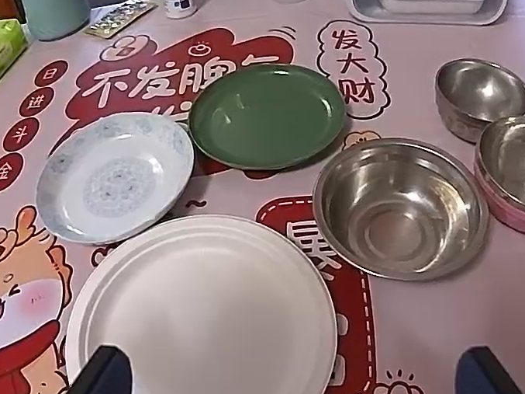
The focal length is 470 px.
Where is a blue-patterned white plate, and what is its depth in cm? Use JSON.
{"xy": [115, 177], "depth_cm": 49.2}
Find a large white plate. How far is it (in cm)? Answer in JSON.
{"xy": [207, 340], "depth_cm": 38.4}
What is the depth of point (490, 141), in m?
0.42
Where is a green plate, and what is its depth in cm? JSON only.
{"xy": [267, 115], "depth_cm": 53.7}
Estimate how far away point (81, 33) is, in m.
0.71
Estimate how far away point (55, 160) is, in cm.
48.3
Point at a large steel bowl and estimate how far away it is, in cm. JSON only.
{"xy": [401, 208], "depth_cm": 45.4}
